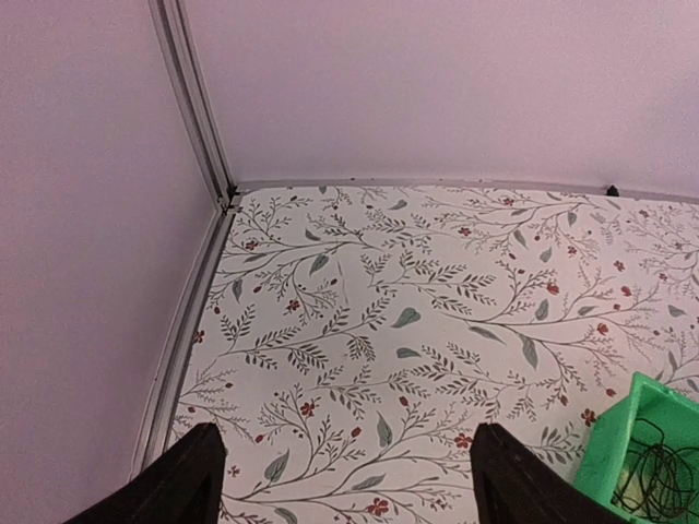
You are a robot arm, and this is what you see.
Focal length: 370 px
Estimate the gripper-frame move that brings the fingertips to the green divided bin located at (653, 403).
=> 25.2 cm right; 11.5 cm down; 8.3 cm forward
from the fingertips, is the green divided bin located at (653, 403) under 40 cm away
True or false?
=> true
